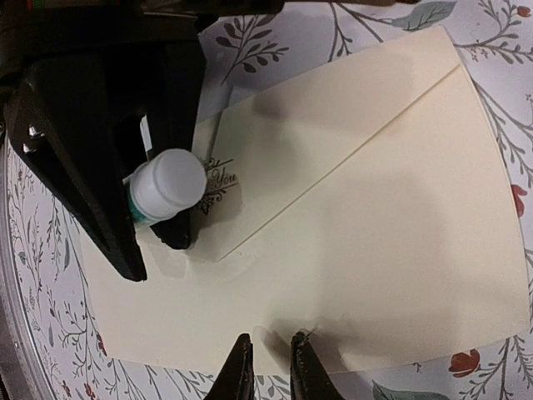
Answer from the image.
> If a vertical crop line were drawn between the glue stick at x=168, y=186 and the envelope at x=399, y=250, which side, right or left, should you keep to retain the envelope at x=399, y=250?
right
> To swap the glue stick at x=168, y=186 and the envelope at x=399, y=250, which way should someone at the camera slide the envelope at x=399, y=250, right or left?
left
